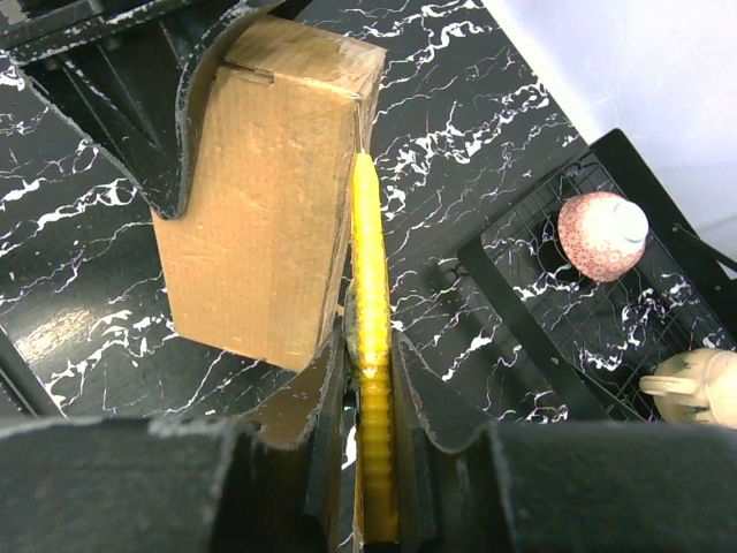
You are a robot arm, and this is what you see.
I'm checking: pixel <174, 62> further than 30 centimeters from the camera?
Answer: No
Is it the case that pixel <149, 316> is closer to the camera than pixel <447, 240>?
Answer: Yes
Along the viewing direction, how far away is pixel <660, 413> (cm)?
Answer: 53.9
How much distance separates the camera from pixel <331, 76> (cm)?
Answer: 16.6
